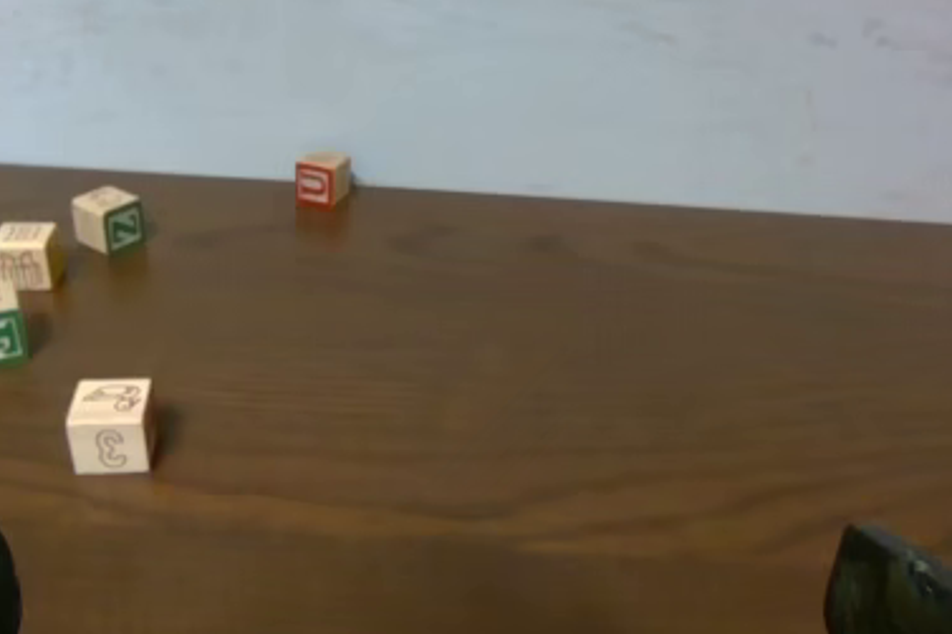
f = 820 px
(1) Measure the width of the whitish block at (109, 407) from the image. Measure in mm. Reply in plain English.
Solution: Around 33 mm, I'd say.
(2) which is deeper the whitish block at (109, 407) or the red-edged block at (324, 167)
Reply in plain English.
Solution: That would be the red-edged block.
